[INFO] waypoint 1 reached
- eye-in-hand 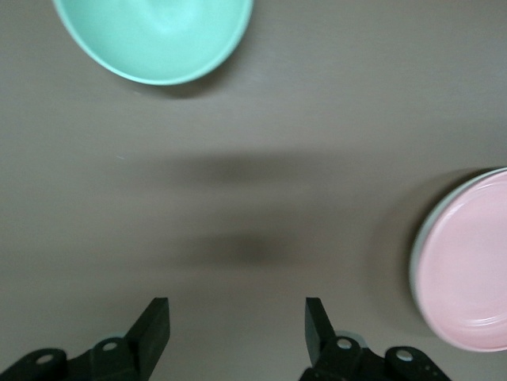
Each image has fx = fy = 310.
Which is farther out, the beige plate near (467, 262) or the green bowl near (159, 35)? The beige plate is more distant.
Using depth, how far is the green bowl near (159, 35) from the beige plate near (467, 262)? Around 37.7 centimetres, point to point.
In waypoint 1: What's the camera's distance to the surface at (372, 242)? Its depth is about 32.4 centimetres.
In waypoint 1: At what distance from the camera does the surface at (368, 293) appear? It's about 33.8 centimetres away.
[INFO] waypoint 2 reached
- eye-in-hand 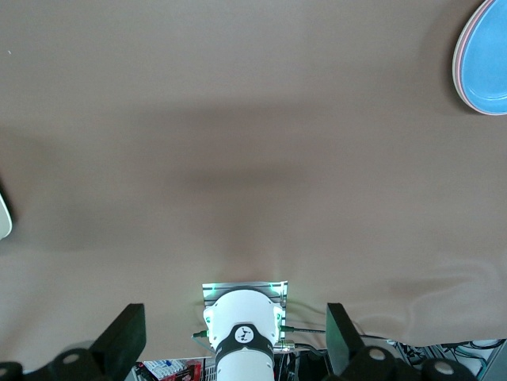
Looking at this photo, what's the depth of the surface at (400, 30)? About 47.0 centimetres.
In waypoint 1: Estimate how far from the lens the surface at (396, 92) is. Around 29.1 centimetres.
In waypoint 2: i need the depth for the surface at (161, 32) Looks like 44.8 centimetres.
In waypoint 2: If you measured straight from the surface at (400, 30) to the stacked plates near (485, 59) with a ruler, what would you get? 15.0 centimetres
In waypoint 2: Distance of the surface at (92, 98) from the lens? Depth: 48.5 centimetres.
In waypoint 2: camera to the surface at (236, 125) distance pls Roughly 52.1 centimetres.
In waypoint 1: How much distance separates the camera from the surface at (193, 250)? 31.4 centimetres, roughly.
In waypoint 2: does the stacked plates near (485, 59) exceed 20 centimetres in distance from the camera yes
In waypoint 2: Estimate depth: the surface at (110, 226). Approximately 59.9 centimetres.
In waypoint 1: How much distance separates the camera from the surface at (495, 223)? Estimated at 32.0 centimetres.
